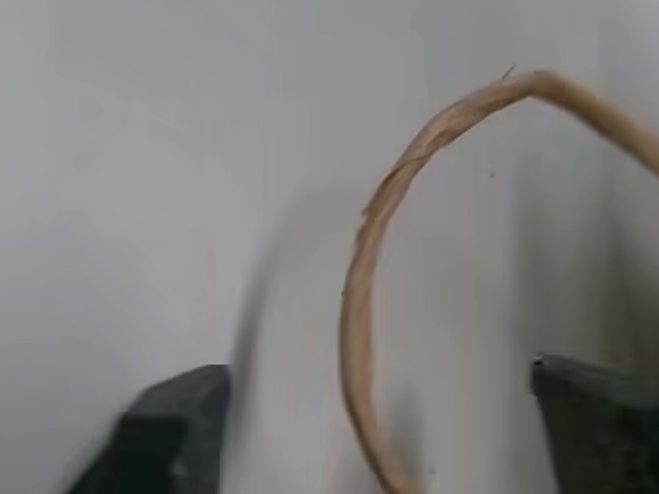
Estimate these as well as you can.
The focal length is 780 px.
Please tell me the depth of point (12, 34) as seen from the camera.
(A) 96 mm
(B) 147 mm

(A) 96 mm

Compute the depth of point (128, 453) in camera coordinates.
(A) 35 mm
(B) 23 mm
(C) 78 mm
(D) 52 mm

(C) 78 mm

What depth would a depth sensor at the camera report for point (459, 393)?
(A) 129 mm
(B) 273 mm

(A) 129 mm

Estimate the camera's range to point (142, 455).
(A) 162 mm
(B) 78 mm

(B) 78 mm

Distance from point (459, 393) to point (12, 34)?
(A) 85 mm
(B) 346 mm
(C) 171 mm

(A) 85 mm

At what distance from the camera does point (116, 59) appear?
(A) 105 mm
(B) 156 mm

(A) 105 mm

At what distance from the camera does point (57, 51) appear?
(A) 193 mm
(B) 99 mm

(B) 99 mm

